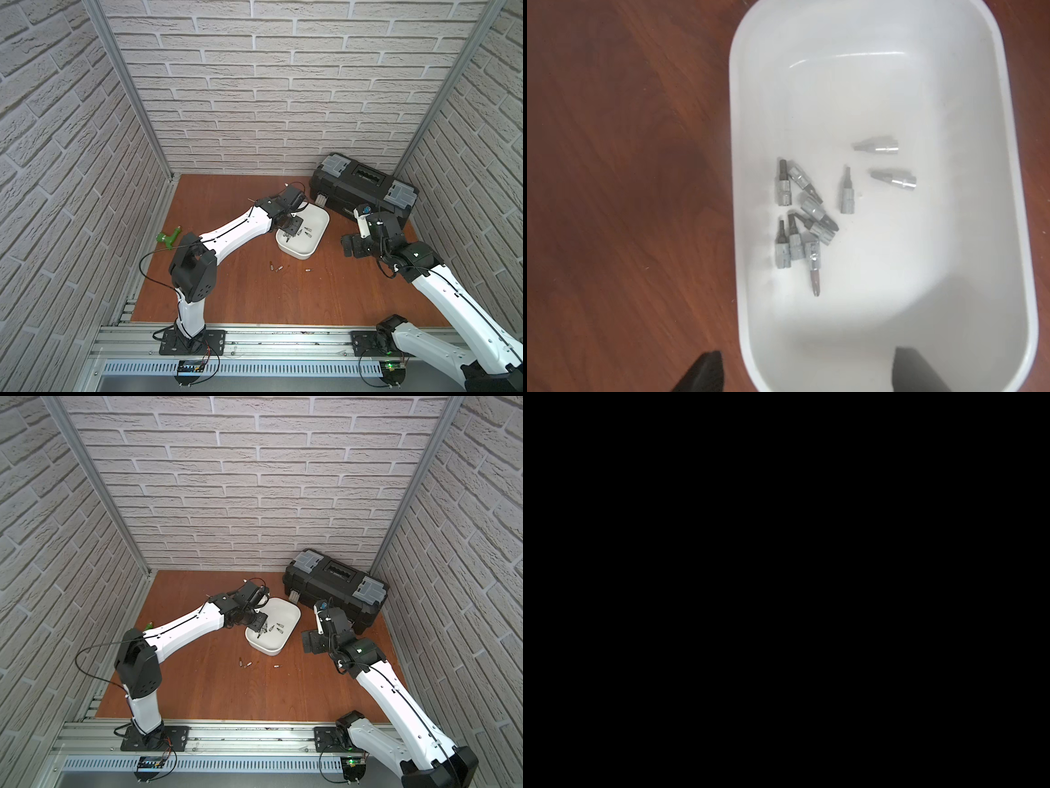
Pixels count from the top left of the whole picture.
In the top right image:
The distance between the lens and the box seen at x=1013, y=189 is 184 mm.
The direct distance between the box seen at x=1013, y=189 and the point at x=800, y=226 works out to 148 mm.
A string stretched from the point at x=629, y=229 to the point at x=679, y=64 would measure 137 mm.
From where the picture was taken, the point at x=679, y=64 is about 269 mm away.
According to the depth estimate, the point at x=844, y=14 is 227 mm from the camera.
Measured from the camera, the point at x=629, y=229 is 264 mm away.
